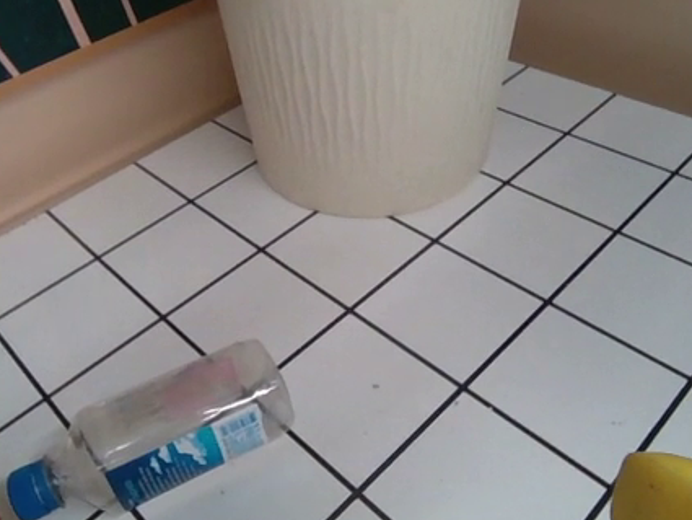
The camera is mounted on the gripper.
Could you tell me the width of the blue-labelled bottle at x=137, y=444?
63 mm
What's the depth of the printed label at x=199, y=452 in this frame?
359 mm
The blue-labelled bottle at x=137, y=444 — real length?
162 mm
